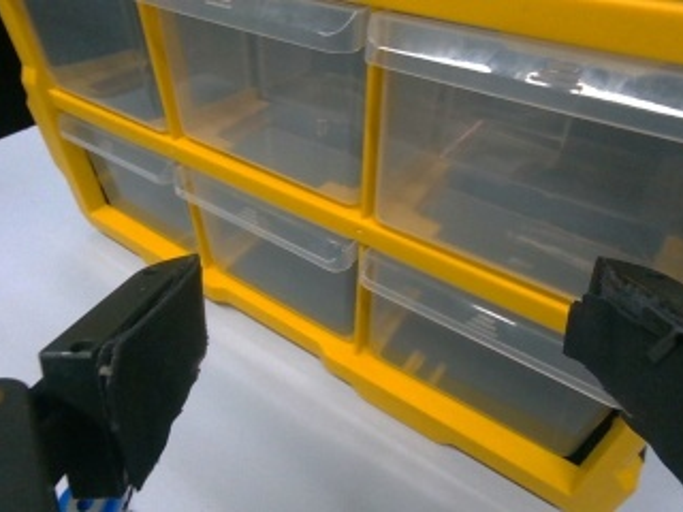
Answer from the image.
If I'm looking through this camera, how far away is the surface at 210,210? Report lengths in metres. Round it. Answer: roughly 0.25 m
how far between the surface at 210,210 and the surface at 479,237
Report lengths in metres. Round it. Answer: roughly 0.14 m
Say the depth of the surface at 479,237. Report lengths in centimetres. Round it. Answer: roughly 17 cm
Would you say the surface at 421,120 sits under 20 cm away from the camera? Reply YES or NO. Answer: YES
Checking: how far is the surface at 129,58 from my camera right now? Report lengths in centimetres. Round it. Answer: roughly 23 cm
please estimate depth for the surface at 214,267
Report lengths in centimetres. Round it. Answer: roughly 31 cm
